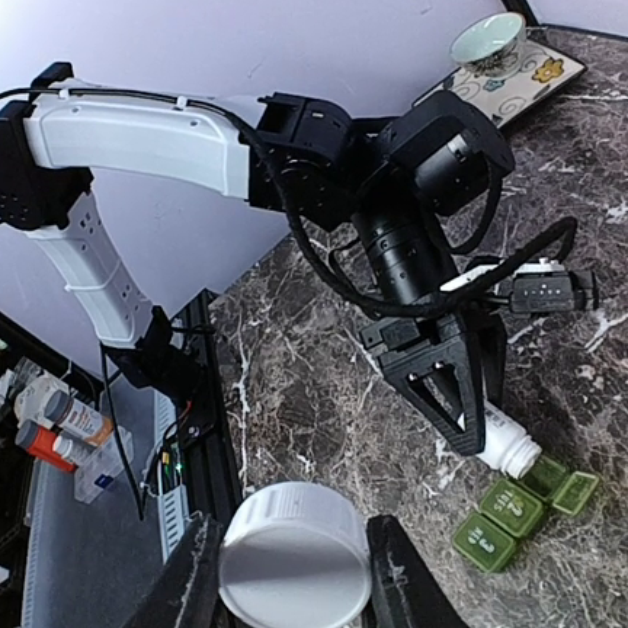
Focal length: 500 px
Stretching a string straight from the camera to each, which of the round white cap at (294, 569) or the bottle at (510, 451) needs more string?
the bottle
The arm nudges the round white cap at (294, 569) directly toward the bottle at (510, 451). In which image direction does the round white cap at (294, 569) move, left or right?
right
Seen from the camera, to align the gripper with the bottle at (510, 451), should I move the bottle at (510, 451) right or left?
left
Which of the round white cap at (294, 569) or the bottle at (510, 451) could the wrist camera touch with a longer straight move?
the bottle
